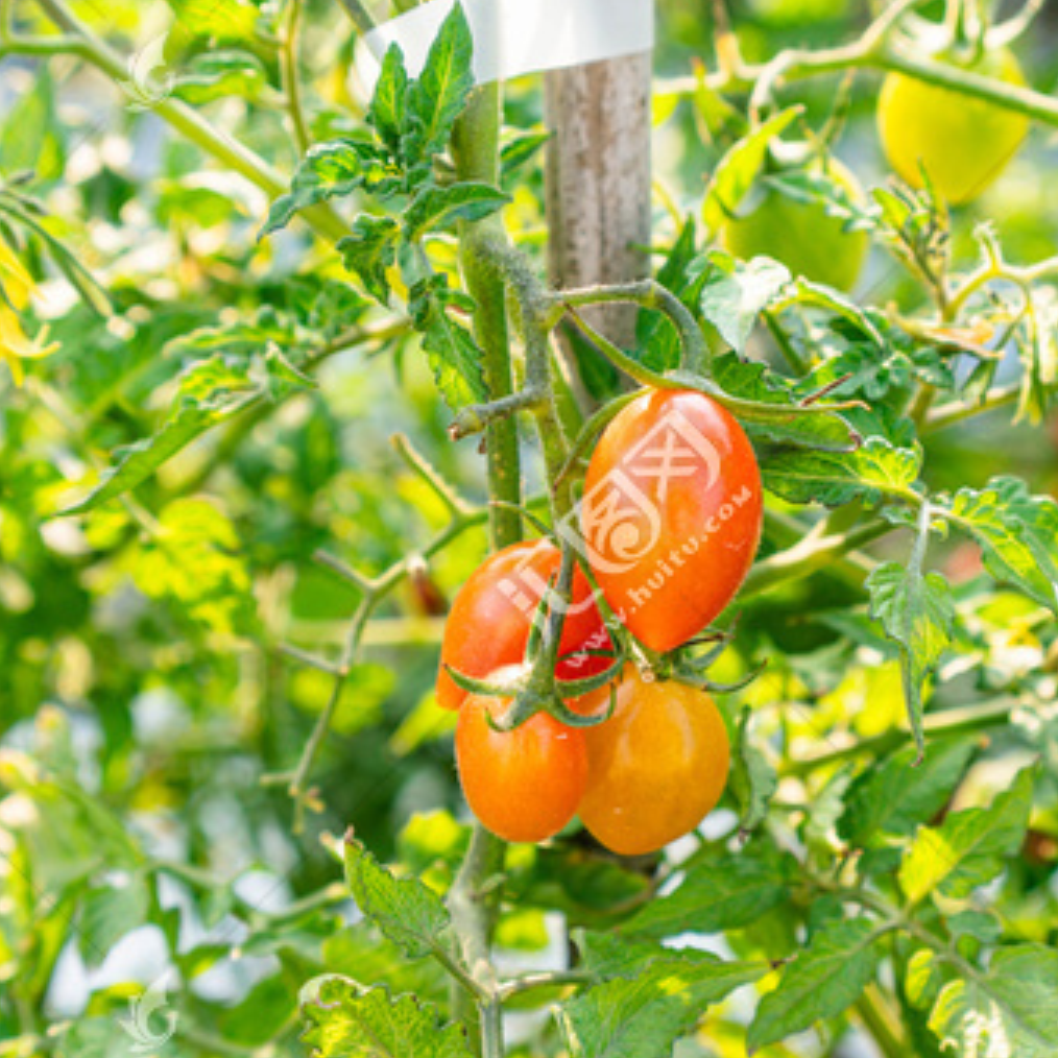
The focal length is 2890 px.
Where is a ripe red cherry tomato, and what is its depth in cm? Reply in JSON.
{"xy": [671, 514], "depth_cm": 42.6}
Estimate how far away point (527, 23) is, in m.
0.481
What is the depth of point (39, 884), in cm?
62.1
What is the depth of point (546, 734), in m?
0.448
